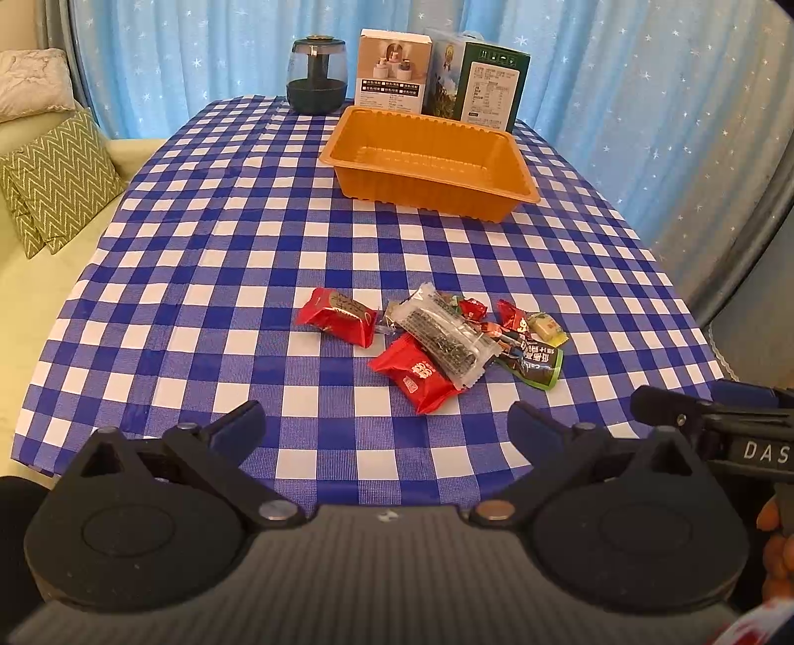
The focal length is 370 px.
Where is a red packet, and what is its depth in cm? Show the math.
Location: (337, 318)
Edge pixels: (306, 303), (375, 328)
Size in the image = √((375 − 306)² + (328 − 303)²) = 73 px
Actual size ≈ 6.3 cm
Distance = focal length × actual size / size in the image = 370 × 6.3 / 73 = 31.9 cm
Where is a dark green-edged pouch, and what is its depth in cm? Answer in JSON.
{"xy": [533, 364], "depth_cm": 30.5}
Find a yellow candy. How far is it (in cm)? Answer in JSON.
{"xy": [546, 329], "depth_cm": 34.0}
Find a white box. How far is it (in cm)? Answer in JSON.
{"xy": [394, 72], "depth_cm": 58.8}
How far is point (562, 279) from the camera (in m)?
0.413
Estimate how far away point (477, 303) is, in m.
0.332
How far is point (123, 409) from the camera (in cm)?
24.3
